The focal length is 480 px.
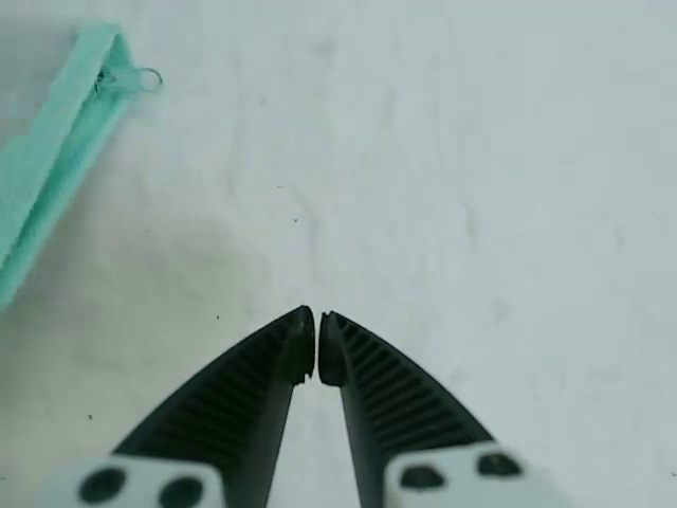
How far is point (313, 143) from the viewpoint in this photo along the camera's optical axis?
0.20m

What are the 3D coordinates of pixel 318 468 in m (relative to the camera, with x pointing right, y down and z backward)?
(-0.012, 0.086, -0.191)

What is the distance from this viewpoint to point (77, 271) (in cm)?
18.8

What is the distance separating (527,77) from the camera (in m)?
0.21

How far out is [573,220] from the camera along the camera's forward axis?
0.21 metres

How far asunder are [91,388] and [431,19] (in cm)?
20.5

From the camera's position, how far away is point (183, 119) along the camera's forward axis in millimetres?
195

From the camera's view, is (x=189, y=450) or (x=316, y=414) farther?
(x=316, y=414)

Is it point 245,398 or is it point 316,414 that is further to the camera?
point 316,414

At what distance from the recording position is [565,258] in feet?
0.68

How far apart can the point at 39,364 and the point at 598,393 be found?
22.6 centimetres

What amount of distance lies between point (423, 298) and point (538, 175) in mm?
74

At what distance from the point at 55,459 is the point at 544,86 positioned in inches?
9.88

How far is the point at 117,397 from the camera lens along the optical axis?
18.6cm

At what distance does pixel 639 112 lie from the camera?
0.21 metres

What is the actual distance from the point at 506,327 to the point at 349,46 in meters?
0.14

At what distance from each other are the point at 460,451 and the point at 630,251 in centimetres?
17.1

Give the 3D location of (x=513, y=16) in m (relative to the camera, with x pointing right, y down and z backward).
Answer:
(0.072, -0.104, -0.210)

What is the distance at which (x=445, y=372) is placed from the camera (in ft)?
0.65

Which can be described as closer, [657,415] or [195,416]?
[195,416]

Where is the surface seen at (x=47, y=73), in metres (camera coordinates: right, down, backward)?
(-0.121, -0.072, -0.191)
